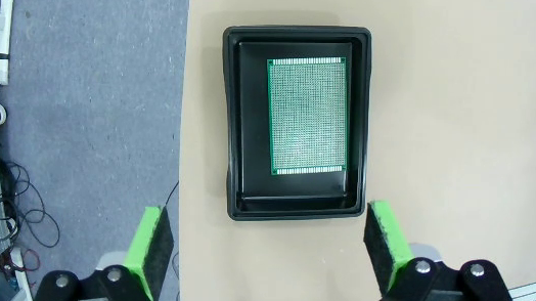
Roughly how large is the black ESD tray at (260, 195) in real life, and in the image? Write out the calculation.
Physical size ≈ 18.7 cm
Edge pixels: (297, 27), (297, 218)
Apparent size = 218 - 27 = 191 px
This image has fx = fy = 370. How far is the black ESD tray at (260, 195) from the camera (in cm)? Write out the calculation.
Depth = focal length · physical size / apparent size = 370 · 18.7 / 191 = 36.2 cm
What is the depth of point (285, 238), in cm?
39.3
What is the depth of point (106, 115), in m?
1.237
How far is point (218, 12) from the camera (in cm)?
35.7
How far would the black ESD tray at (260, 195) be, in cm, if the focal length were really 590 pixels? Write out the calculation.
Depth = focal length · physical size / apparent size = 590 · 18.7 / 191 = 57.8 cm
